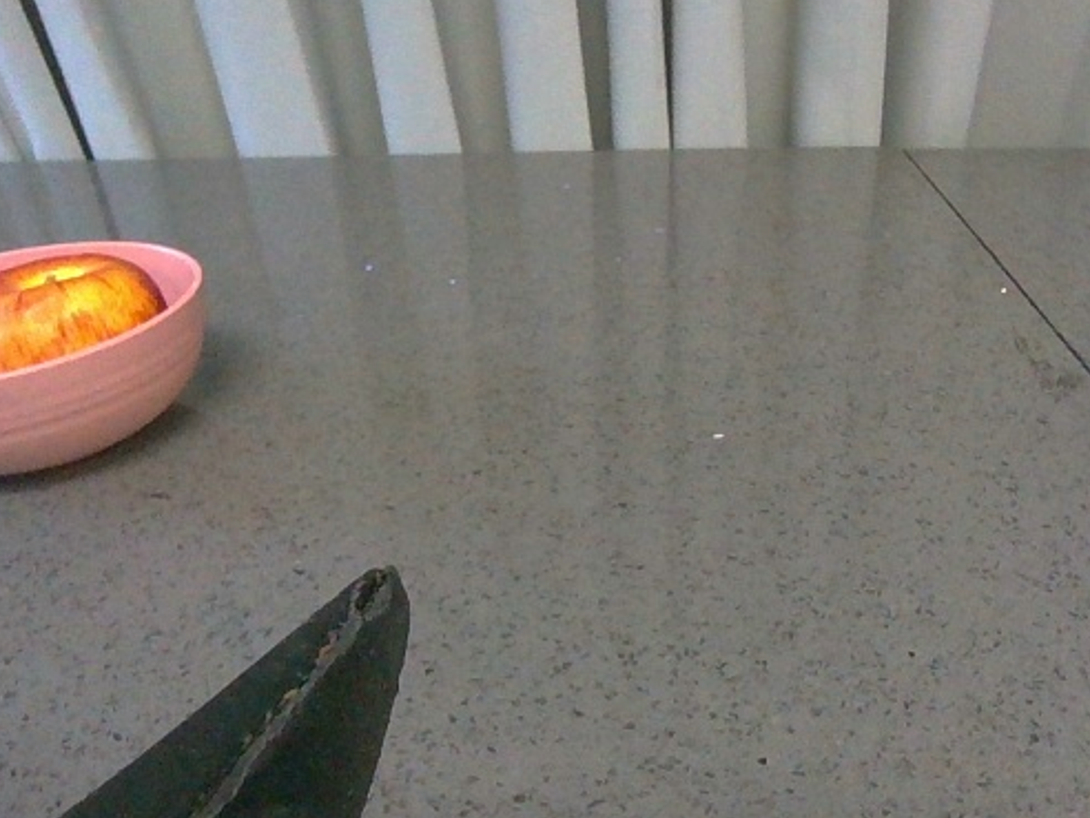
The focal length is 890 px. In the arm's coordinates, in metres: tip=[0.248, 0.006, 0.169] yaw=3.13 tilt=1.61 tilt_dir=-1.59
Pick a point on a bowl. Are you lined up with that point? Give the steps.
Bowl: at (67, 400)
Spot straight below the gripper: below the picture
Gap right in the picture ≈ -0.220 m
Gap up in the picture ≈ 0.190 m
Picture right, in the arm's axes = (cos(yaw), sin(yaw)) = (cos(3.13), sin(3.13)) = (-1.000, 0.012)
Picture up, in the arm's axes = (-sin(yaw), cos(yaw)) = (-0.012, -1.000)
Move = gap right · picture right + gap up · picture up = -0.220 · (-1.000, 0.012) + 0.190 · (-0.012, -1.000) = (0.218, -0.193) m
Goal = tip + move = (0.248, 0.006) + (0.218, -0.193) = (0.466, -0.187) m
Length of the move = √(0.218² + (-0.193)²) = 0.291 m
Lined up (within 0.02 m)? 0.291 ≥ 0.02, so no
